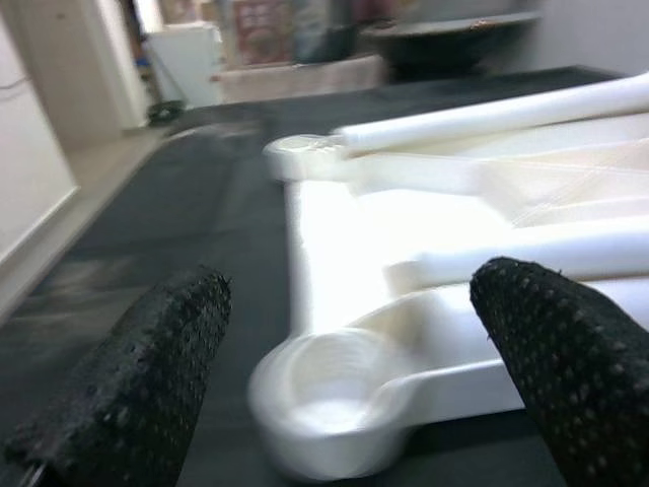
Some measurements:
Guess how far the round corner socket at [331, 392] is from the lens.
Around 16.4 centimeters.
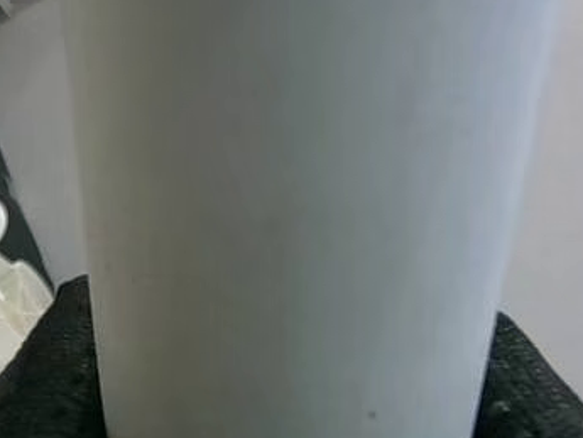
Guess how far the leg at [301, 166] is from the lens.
Around 5.3 centimeters.
